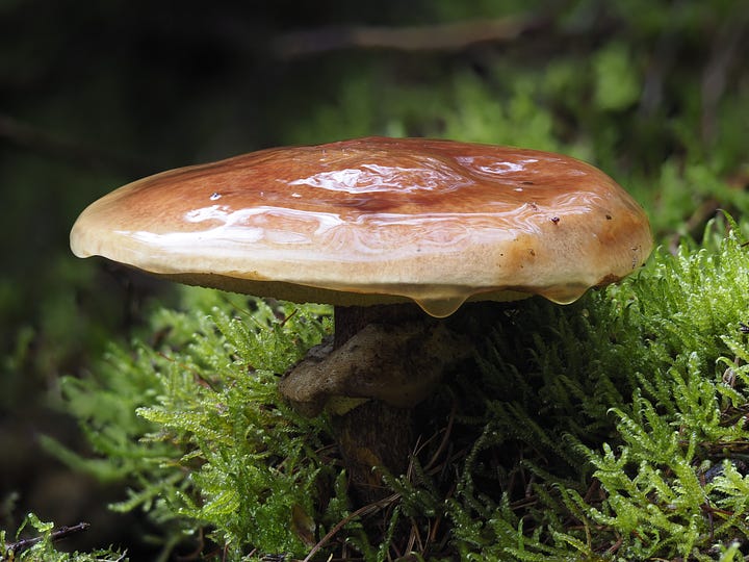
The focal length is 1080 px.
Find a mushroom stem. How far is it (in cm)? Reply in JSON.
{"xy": [375, 384], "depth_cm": 17.0}
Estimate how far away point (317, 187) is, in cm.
15.8
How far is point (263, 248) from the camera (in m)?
0.144
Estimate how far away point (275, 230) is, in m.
0.146
